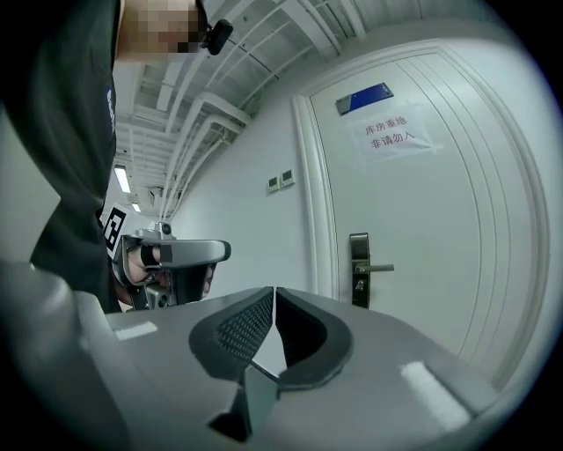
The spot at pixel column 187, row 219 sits 90.5in from the camera.
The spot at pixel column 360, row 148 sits 18.9in from the camera.
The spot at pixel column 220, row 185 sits 52.7in from the camera.
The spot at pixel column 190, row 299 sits 6.4in from the camera.
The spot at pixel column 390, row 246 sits 16.0in from the camera.
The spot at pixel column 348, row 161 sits 20.3in from the camera.
